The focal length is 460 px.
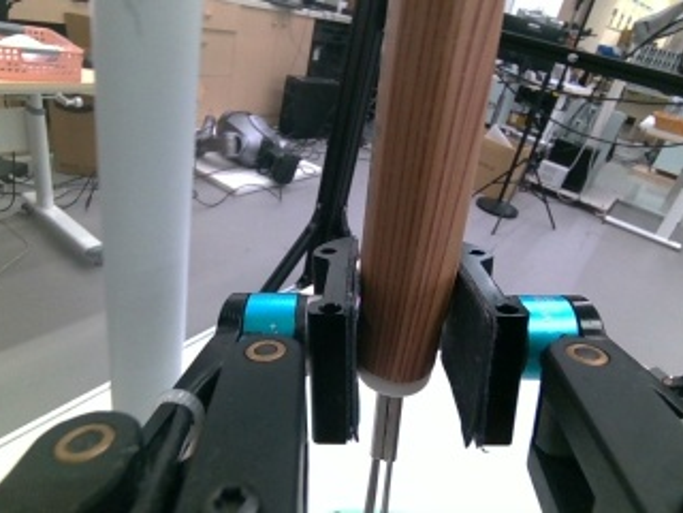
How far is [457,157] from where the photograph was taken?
80 millimetres

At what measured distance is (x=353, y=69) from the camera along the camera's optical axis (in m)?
1.369

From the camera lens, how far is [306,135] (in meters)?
3.287

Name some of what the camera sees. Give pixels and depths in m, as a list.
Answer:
- white pole [146,193]: 0.100 m

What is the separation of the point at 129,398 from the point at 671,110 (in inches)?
157.12

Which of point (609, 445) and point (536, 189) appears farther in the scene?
point (536, 189)

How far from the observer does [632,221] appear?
3.234m

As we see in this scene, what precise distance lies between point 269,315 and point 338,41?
3.855 m

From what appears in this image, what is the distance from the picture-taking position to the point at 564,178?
11.079ft

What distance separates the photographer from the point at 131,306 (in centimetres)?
11.5

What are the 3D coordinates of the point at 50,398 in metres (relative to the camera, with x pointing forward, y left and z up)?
(1.136, 0.709, -0.346)

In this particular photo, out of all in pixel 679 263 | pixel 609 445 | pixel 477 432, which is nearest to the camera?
pixel 609 445

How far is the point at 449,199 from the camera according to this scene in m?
0.083

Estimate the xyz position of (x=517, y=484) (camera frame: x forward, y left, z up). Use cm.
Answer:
(43.1, -16.7, -21.5)

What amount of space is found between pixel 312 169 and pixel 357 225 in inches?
25.21

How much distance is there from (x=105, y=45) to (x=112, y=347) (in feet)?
0.248

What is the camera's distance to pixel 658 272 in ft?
8.446

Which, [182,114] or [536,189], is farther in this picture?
[536,189]
